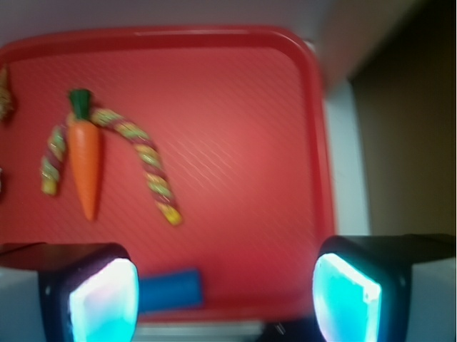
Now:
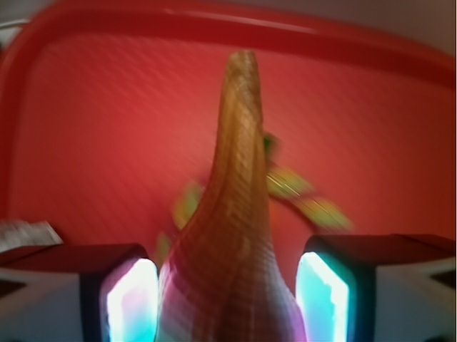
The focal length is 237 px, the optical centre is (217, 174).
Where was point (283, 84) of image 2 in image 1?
[102, 67]
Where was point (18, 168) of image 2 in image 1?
out of view
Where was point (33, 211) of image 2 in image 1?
out of view
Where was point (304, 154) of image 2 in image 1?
[116, 103]
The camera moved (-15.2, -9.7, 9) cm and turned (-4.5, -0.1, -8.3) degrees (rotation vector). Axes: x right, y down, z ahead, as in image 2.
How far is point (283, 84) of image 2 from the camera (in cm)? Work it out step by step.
In image 1: (102, 67)
Lens distortion: small
With the camera's turn undone = (102, 67) rotated by (4.5, 0.1, 8.3) degrees = (116, 27)
Shift in x = 116 − 283 = -167 px
Pixels from centre = 116 − 217 = -101 px
Depth = (focal length × move right − pixels from centre × move ahead) ÷ shift = (237 × (-15.2) − (-101) × 9) ÷ (-167) = (-3602.4 − (-909)) ÷ (-167) = -2693.4 ÷ (-167) = 16.1 cm
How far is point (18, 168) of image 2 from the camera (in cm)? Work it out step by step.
In image 1: out of view, so can't triangulate
Depth ≈ 14.6 cm
